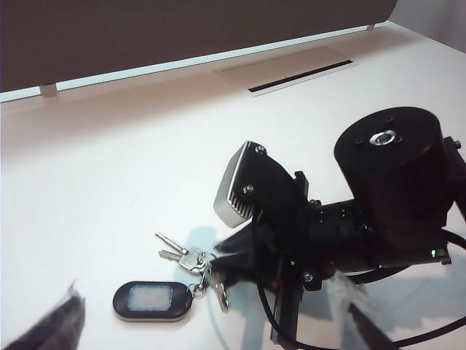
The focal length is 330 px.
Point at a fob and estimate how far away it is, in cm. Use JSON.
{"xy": [140, 302], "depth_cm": 29.2}
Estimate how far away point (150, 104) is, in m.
0.55
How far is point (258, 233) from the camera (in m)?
0.26
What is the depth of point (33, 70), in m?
0.47
